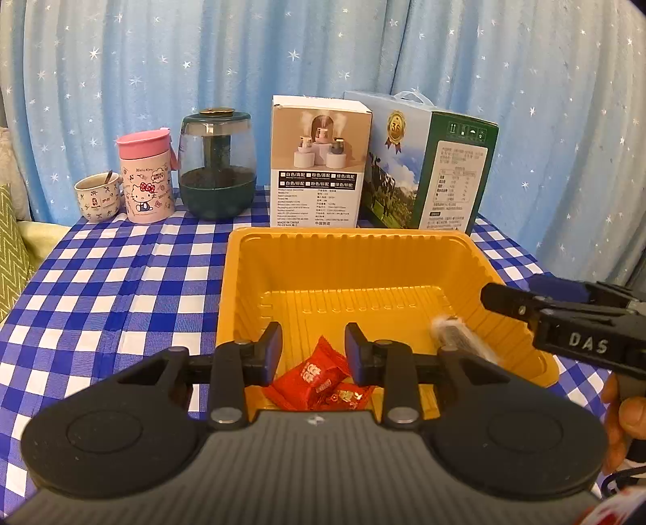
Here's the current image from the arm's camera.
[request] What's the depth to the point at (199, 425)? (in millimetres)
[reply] 56 millimetres
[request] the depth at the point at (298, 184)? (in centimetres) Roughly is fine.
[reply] 41 centimetres
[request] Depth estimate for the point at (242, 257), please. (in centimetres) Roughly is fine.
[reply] 28 centimetres
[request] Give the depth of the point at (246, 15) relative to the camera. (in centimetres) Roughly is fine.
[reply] 49 centimetres
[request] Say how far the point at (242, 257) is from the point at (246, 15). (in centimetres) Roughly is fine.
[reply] 58 centimetres
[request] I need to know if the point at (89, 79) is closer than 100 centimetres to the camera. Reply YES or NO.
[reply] YES
